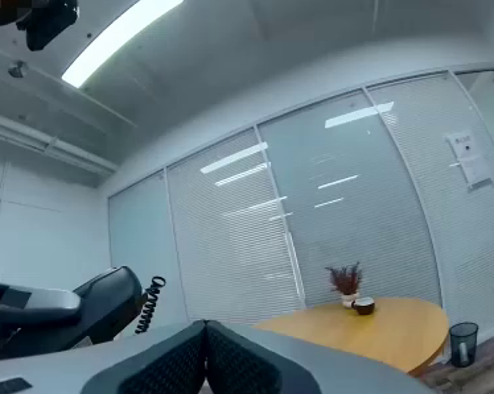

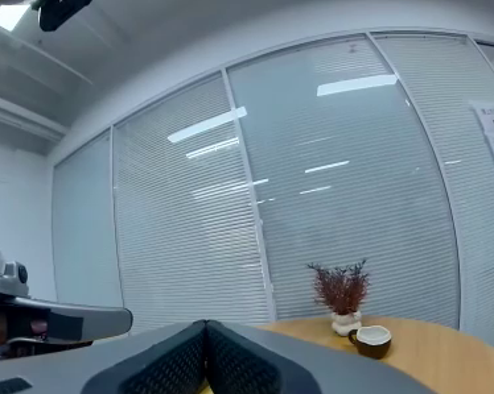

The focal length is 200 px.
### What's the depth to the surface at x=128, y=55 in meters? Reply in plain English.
In camera coordinates, the surface at x=128, y=55 has a depth of 1.66 meters.

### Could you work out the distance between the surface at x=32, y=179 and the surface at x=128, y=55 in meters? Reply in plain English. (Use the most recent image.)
The vector from the surface at x=32, y=179 to the surface at x=128, y=55 has a length of 1.70 meters.

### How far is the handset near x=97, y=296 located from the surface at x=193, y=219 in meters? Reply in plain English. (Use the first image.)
Between the handset near x=97, y=296 and the surface at x=193, y=219, the distance is 1.69 meters.

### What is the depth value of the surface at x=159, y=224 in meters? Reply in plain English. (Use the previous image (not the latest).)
The photo places the surface at x=159, y=224 at a depth of 1.91 meters.

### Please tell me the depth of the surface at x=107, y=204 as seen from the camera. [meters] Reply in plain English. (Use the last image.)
The distance between the camera and the surface at x=107, y=204 comes out to 1.31 meters.

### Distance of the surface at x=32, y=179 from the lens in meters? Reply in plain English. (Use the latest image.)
The camera sees the surface at x=32, y=179 at a depth of 1.45 meters.

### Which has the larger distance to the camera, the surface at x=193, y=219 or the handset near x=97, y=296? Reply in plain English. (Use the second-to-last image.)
Of the surface at x=193, y=219 and the handset near x=97, y=296, the one sitting further away is the surface at x=193, y=219.

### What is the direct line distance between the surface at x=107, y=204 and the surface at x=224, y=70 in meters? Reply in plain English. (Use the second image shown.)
Measured point to point, the surface at x=107, y=204 and the surface at x=224, y=70 are 1.31 meters apart.

